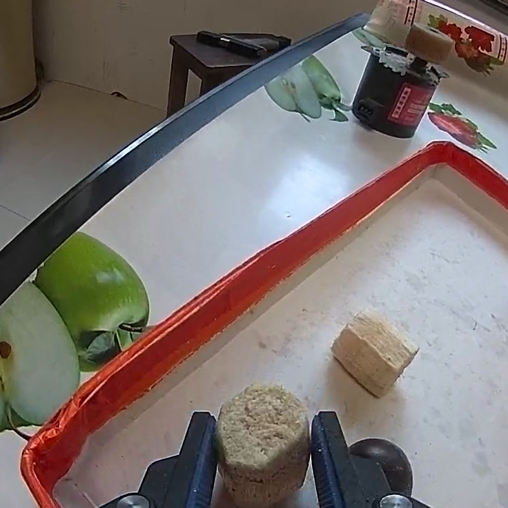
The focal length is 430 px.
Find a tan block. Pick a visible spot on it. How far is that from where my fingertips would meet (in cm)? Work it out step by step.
Where the fingertips would meet: at (261, 426), depth ≈ 13.1 cm
Tan block: at (261, 454), depth ≈ 10.4 cm
Ahead = object depth - fingertip depth = 10.4 - 13.1 = -2.7 cm
Right of the fingertips ≈ 0.0 cm
Down from the fingertips ≈ 0.1 cm
Straight-line distance = sqrt(ahead^2 + right^2 + down^2) = sqrt((-2.7)^2 + 0.0^2 + 0.1^2) = 2.7 cm
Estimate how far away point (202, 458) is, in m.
0.10
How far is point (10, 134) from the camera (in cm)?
136.4
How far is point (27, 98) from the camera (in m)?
1.47
